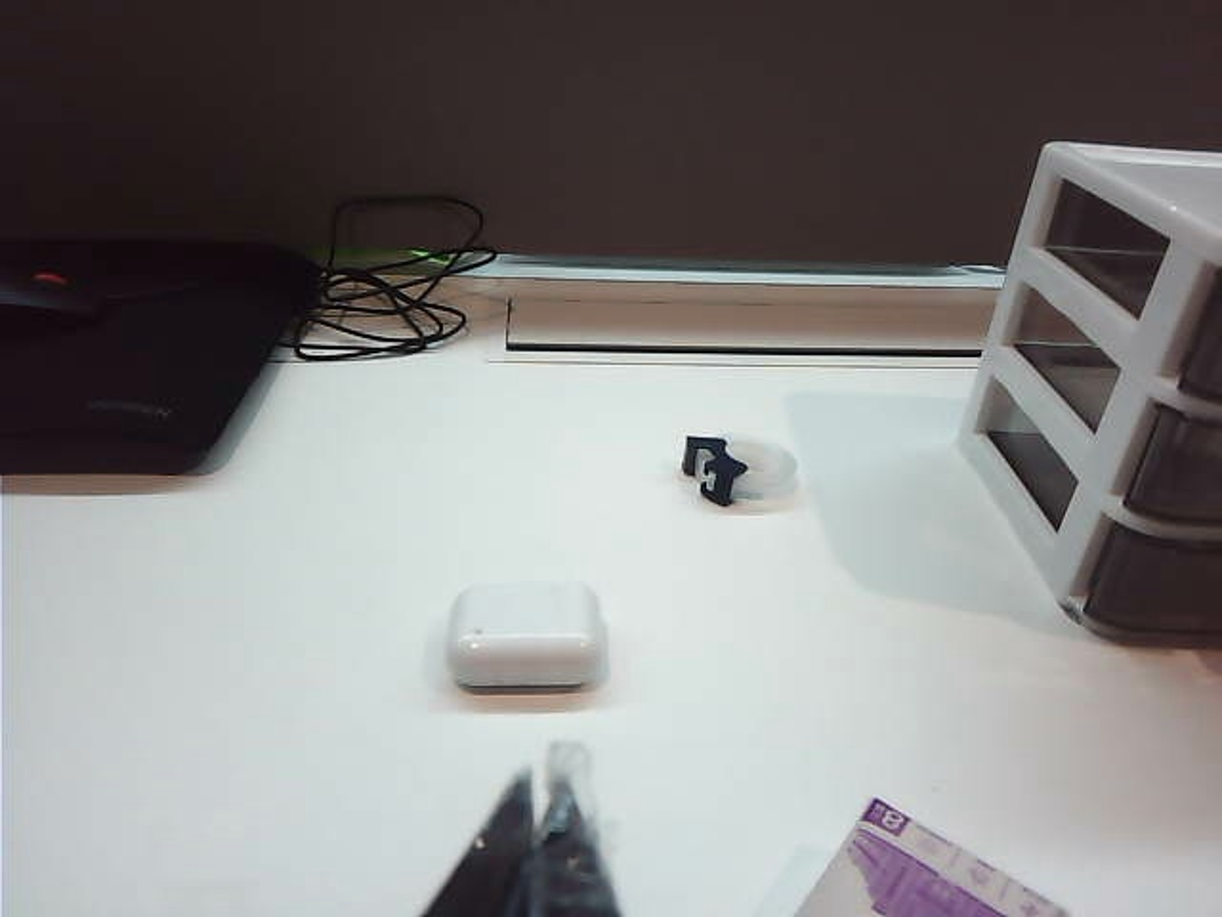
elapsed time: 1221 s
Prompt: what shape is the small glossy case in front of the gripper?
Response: It's a rounded rectangle with smooth, curved edges.

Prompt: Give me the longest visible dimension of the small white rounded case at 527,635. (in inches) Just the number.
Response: 2.2

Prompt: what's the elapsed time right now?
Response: The elapsed time is 1221 s.

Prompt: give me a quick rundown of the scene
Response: A gripper is pointing at a desk with a small case in front of it and what looks like a roll of clear tape farther back. A small drawer unit sits on the right, with a printed purple item near the bottom edge. On the left there's a dark flat object with a tangle of thin cable next to it.

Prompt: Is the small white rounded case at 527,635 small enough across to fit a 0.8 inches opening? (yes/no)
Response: No.

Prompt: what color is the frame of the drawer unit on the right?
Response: White

